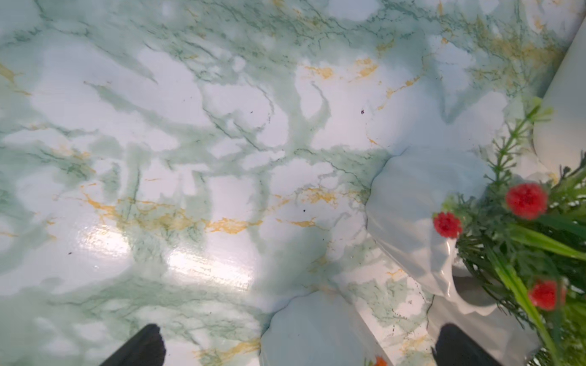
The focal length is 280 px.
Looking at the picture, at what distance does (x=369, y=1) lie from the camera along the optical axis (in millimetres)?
190

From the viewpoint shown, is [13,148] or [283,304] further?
[283,304]

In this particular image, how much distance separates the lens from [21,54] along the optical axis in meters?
0.144

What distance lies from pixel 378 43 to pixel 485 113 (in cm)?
12.1

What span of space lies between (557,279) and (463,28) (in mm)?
193

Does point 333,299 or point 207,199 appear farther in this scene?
point 333,299

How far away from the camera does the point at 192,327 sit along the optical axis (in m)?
0.210

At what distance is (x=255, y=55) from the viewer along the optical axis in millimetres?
177

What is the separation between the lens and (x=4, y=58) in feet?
0.467

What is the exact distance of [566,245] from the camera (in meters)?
0.115

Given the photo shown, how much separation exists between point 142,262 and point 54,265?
48mm

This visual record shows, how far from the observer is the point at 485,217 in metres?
0.136

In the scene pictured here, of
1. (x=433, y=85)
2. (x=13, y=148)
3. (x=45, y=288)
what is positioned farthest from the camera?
(x=433, y=85)

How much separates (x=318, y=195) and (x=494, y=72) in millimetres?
178

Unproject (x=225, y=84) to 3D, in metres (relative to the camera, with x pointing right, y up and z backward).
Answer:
(-0.042, 0.058, -0.176)

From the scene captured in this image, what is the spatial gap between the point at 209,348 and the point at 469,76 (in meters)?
0.288

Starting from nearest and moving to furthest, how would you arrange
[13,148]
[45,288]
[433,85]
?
[13,148] → [45,288] → [433,85]

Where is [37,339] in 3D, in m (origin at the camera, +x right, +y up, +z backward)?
(-0.161, -0.092, -0.180)

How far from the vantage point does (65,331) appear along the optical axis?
0.184 metres

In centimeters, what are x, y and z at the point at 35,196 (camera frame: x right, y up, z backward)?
(-14.6, -0.7, -16.1)

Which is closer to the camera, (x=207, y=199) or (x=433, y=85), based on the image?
(x=207, y=199)

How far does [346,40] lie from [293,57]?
0.129 ft

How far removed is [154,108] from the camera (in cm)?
16.8
